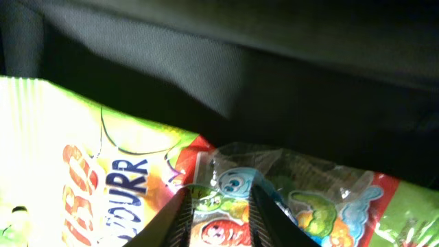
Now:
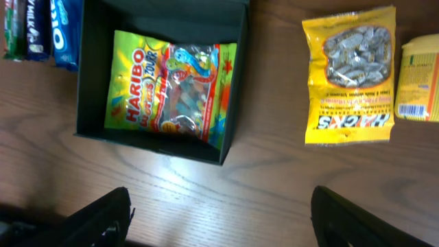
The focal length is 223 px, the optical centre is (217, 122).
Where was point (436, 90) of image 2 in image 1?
out of view
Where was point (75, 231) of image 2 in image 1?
on the gripper
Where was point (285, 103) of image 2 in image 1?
out of view
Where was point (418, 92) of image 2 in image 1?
out of view
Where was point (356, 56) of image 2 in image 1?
out of view
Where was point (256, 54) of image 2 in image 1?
out of view
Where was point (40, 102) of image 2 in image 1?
out of view
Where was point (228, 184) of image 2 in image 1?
out of view
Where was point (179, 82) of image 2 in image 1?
out of view
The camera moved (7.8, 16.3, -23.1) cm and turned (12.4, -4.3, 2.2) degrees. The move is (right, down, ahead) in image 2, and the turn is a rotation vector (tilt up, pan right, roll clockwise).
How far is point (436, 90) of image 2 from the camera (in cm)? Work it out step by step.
Match in image 1: out of view, so can't triangulate
Depth by eye ≈ 23.3 cm
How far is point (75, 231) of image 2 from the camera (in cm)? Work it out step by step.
Match in image 1: it moves with the camera, so can't triangulate
Depth by eye ≈ 6.0 cm
